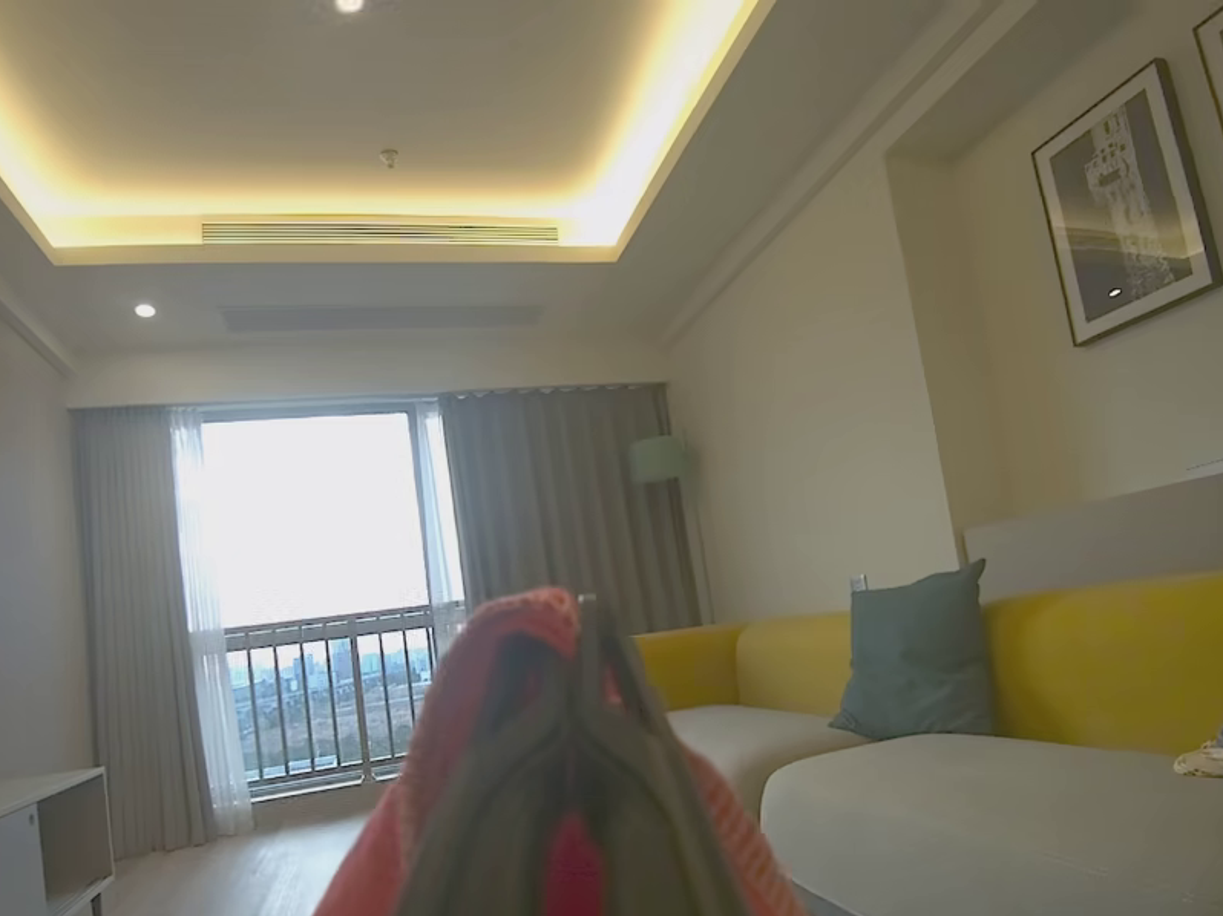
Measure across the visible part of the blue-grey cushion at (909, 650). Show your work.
Real size ≈ 36.4 cm
Opposite edges: (850, 654), (987, 647)
Apparent size = √((987 − 850)² + (654 − 647)²) = 137 px
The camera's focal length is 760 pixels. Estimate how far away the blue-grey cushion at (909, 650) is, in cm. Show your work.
Distance = focal length × real size ÷ apparent size = 760 × 36.4 ÷ 137 = 201.9 cm
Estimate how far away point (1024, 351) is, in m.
2.313
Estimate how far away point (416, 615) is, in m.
3.605
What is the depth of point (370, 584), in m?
3.570
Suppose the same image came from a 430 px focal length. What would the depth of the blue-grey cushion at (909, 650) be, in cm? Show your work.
Distance = focal length × real size ÷ apparent size = 430 × 36.4 ÷ 137 = 114.2 cm
